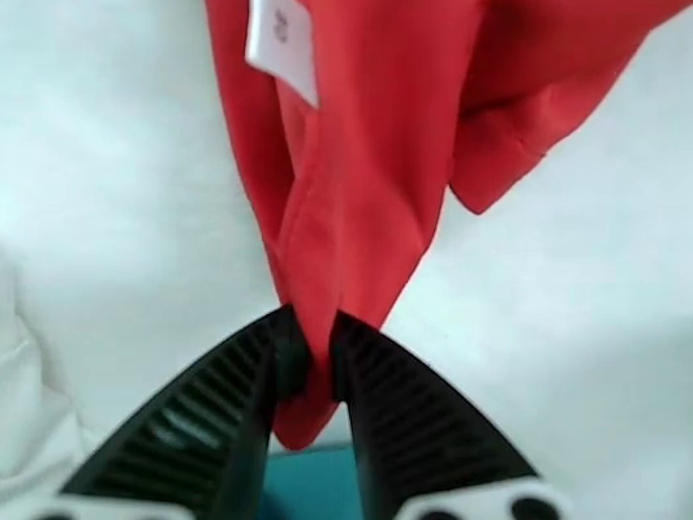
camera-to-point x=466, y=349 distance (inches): 7.0
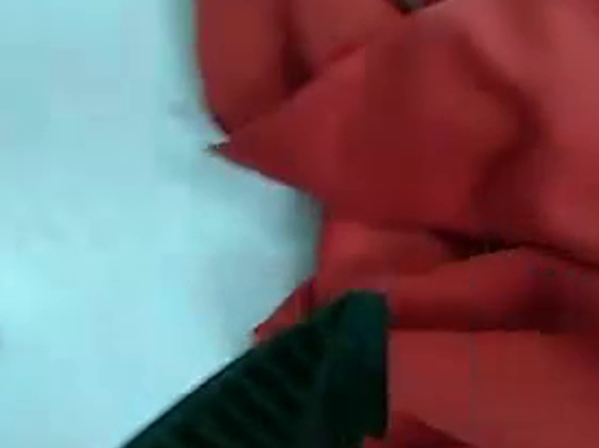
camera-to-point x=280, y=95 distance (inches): 10.4
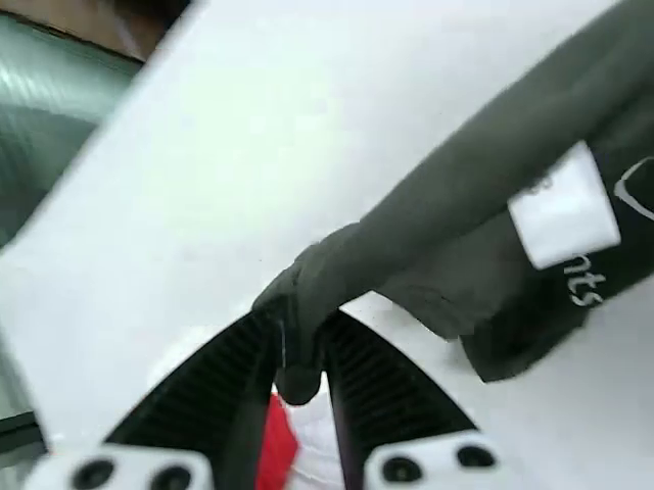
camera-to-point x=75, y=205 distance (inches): 19.6
